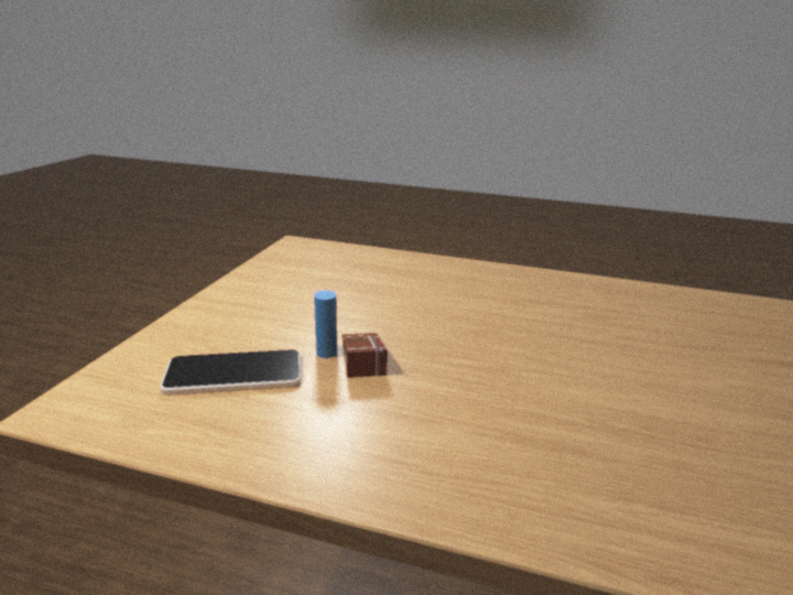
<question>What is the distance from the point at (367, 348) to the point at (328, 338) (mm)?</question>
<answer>53</answer>
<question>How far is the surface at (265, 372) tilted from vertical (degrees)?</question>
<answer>90</answer>
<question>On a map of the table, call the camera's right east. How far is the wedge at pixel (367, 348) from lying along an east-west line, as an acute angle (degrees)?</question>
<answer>82</answer>
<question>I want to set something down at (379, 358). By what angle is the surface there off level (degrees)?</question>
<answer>90</answer>
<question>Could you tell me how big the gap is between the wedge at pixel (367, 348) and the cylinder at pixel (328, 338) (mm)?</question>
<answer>7</answer>
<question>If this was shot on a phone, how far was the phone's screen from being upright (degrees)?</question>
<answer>25</answer>
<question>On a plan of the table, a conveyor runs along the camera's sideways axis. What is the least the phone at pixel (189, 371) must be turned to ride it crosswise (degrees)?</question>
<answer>80</answer>
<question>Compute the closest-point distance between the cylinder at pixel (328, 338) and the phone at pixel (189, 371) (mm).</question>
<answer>19</answer>
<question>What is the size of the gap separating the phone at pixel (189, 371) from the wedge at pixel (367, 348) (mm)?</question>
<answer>51</answer>
